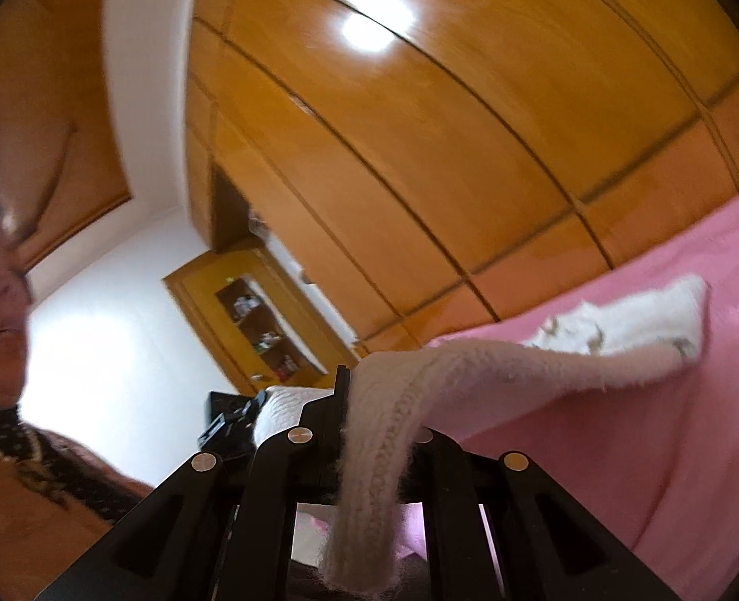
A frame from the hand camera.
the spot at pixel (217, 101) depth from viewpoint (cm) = 113.6
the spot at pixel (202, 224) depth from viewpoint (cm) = 222.7
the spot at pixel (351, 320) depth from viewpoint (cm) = 138.9
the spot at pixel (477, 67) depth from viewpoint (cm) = 47.6
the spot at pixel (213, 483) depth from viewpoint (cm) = 5.9
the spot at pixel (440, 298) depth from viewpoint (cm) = 93.7
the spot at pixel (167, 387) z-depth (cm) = 208.4
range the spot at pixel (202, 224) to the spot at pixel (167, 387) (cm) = 138.7
